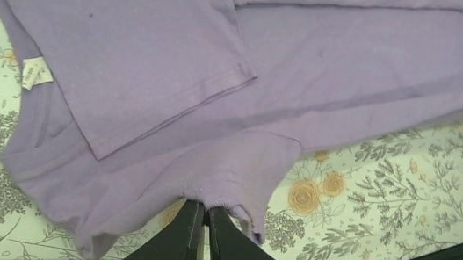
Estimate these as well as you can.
- the white label depth (inches): 12.7
- gripper opening for the white label (inches): 0.9
- the soft purple cloth shirt camera range (inches): 14.5
